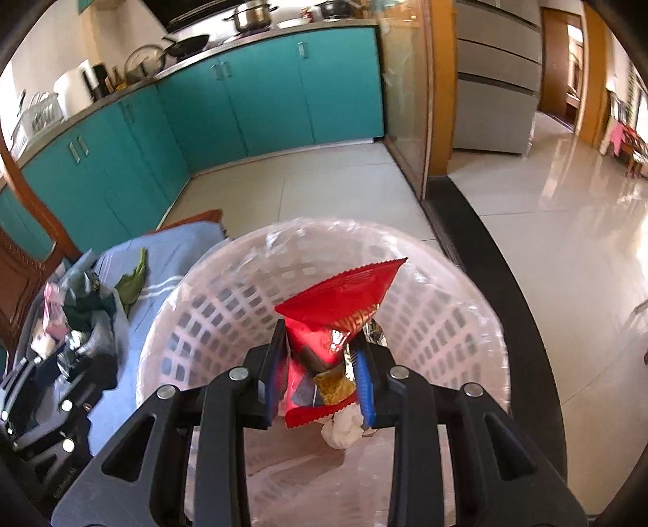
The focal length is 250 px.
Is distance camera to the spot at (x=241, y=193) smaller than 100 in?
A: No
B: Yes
B

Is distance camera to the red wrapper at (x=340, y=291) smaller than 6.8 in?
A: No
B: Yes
B

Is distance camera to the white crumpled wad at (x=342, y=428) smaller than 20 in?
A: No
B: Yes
B

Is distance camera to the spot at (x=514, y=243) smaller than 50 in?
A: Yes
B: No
A

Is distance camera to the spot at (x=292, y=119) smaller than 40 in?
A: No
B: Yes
A

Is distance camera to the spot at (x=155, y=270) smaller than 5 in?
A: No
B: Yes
A

